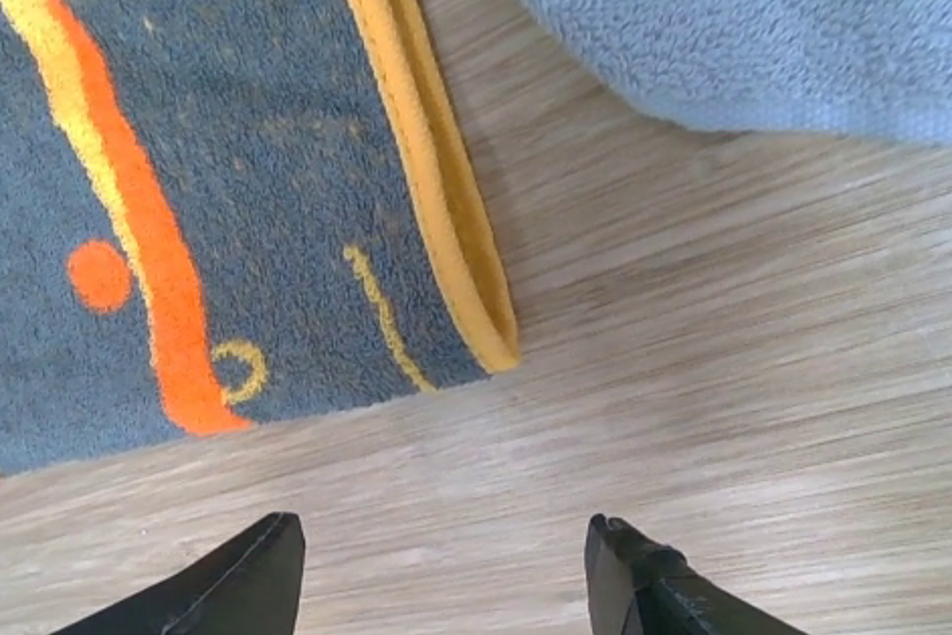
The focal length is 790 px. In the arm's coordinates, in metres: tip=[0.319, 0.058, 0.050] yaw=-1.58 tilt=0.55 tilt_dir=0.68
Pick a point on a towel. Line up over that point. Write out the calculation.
Towel: at (944, 47)
Spot straight below the gripper: (504, 447)
Offset right in the picture ≈ 0.068 m
Offset up in the picture ≈ 0.083 m
Picture right, in the arm's axes = (cos(yaw), sin(yaw)) = (cos(-1.58), sin(-1.58)) = (-0.009, -1.000)
Picture up, in the arm's axes = (-sin(yaw), cos(yaw)) = (1.000, -0.009)
Move = offset right · picture right + offset up · picture up = 0.068 · (-0.009, -1.000) + 0.083 · (1.000, -0.009) = (0.082, -0.069) m
Target = tip + move = (0.319, 0.058) + (0.082, -0.069) = (0.401, -0.011) m
Distance to move = √(0.082² + (-0.069)²) = 0.107 m
Lined up to begin with (within 0.02 m)? 0.107 ≥ 0.02, so no
